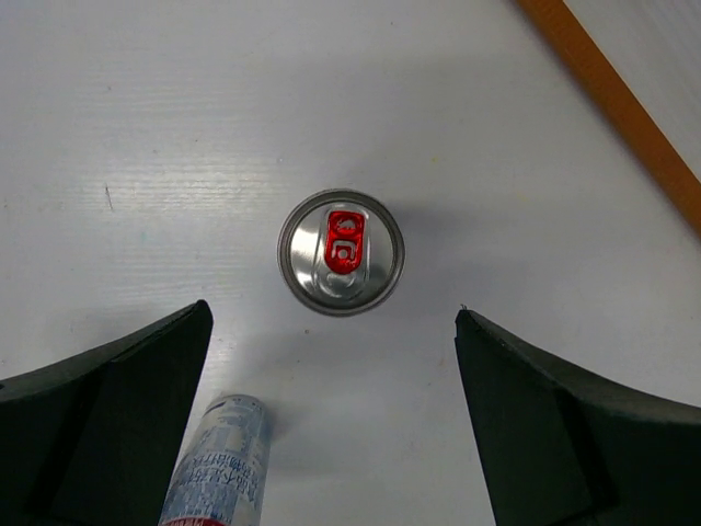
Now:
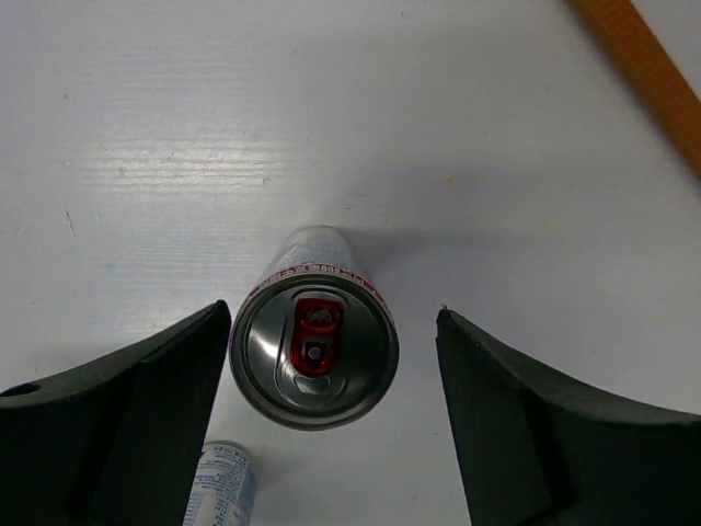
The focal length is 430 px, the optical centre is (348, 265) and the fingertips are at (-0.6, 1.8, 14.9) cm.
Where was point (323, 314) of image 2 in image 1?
[349, 223]
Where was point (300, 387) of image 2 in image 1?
[330, 283]
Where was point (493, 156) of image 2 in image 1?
[471, 142]
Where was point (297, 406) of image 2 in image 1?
[328, 297]
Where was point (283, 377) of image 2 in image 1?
[318, 274]
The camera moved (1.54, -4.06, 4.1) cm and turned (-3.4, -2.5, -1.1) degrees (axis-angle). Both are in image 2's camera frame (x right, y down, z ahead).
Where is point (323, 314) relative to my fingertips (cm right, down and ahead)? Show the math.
In image 1: (349, 223)
Lens distortion: small
Corrected for the turn = (349, 223) rotated by (3.4, 2.5, 1.1) degrees = (369, 197)
Disparity in y = 197 - 314 = -117 px
Pixels from centre = 197 - 265 = -68 px
Depth = (focal length * move down - pixels from centre * move ahead) / disparity = (430 * (-4.06) - (-68) * 4.1) / (-117) = (-1745.8 - (-278.8)) / (-117) = -1467 / (-117) = 12.5 cm
Right of the camera = (x - centre x) * depth / focal length = (323 - 348) * 12.5 / 430 = -0.7 cm
Down from the camera = (y - centre y) * depth / focal length = (314 - 265) * 12.5 / 430 = 1.4 cm
From the fingertips = (right, down, depth) - fingertips = (-0.7, 1.4, 12.5) - (-0.6, 1.8, 14.9) = (-0.1, -0.4, -2.4) cm
Between the fingers? no
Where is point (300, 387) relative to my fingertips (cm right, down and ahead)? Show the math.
In image 1: (330, 283)
Lens distortion: small
Corrected for the turn = (330, 283) rotated by (3.4, 2.5, 1.1) degrees = (349, 257)
Disparity in y = 257 - 387 = -130 px
Pixels from centre = 257 - 265 = -8 px
Depth = (focal length * move down - pixels from centre * move ahead) / disparity = (430 * (-4.06) - (-8) * 4.1) / (-130) = (-1745.8 - (-32.8)) / (-130) = -1713 / (-130) = 13.2 cm
Right of the camera = (x - centre x) * depth / focal length = (300 - 348) * 13.2 / 430 = -1.5 cm
Down from the camera = (y - centre y) * depth / focal length = (387 - 265) * 13.2 / 430 = 3.7 cm
From the fingertips = (right, down, depth) - fingertips = (-1.5, 3.7, 13.2) - (-0.6, 1.8, 14.9) = (-0.9, 1.9, -1.7) cm
Between the fingers? maybe
